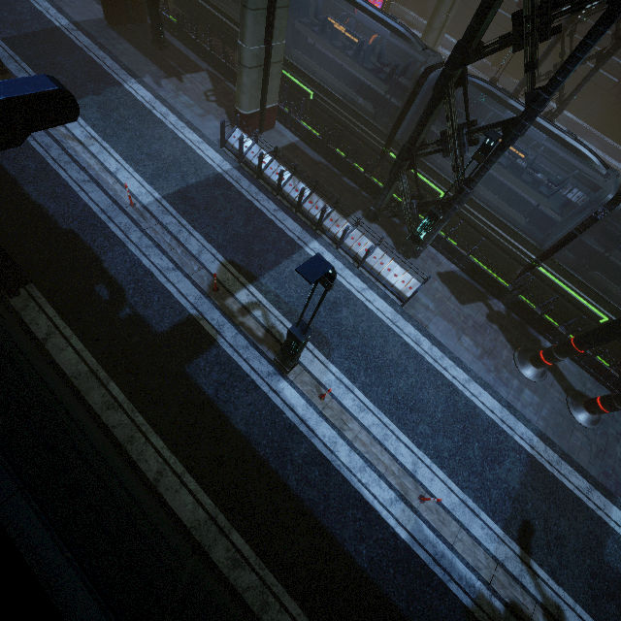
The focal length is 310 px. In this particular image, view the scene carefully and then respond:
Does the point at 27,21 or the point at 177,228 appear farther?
the point at 27,21

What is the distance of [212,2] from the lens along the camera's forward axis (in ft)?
53.8

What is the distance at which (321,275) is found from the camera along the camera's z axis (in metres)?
4.78

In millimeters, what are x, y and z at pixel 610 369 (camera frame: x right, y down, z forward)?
(11757, 2298, 12156)

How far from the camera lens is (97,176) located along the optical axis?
11.7 metres

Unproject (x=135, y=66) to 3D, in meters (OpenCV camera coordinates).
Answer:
(-8.82, -12.29, 15.64)

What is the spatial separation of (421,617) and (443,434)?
4.56m

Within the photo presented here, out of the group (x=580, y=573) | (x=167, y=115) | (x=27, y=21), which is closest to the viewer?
(x=580, y=573)

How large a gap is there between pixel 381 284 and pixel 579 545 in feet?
33.2

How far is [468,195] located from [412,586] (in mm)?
11642

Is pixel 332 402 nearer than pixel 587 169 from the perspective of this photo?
Yes

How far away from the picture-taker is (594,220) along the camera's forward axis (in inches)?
455

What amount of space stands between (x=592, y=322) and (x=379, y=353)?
9.63 metres

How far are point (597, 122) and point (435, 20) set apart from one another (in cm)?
1793

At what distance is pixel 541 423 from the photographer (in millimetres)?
11094

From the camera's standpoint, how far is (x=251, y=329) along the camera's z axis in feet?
33.4

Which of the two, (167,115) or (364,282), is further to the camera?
(167,115)

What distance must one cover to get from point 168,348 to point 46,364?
286cm

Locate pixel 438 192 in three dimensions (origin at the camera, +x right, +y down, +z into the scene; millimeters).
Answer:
(5817, -5375, 14156)

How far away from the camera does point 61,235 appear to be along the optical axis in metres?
10.2

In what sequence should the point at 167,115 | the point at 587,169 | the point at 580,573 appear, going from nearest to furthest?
the point at 580,573
the point at 167,115
the point at 587,169

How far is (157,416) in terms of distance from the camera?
328 inches

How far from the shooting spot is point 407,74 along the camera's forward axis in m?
14.5
